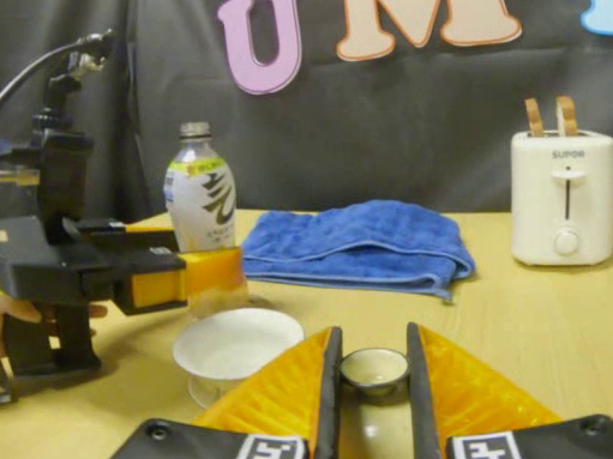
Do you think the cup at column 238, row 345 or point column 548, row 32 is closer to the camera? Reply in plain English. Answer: Looking at the cup at column 238, row 345 and point column 548, row 32, the camera sits closer to the cup at column 238, row 345.
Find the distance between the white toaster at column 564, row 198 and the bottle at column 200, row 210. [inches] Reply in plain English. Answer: A straight line from the white toaster at column 564, row 198 to the bottle at column 200, row 210 would be 14.0 inches long.
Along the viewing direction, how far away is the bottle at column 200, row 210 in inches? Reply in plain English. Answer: From where the picture was taken, the bottle at column 200, row 210 is about 12.9 inches away.
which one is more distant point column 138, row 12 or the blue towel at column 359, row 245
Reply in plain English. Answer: In terms of distance to the camera, between point column 138, row 12 and the blue towel at column 359, row 245 the larger belongs to point column 138, row 12.
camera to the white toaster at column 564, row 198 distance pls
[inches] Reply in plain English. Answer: The camera sees the white toaster at column 564, row 198 at a depth of 12.9 inches.
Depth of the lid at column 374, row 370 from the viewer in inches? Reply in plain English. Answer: From the viewpoint of this photo, the lid at column 374, row 370 is 4.8 inches away.
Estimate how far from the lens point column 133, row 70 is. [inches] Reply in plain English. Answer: The camera sees point column 133, row 70 at a depth of 37.9 inches.
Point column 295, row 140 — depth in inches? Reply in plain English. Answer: The camera is separated from point column 295, row 140 by 32.6 inches.
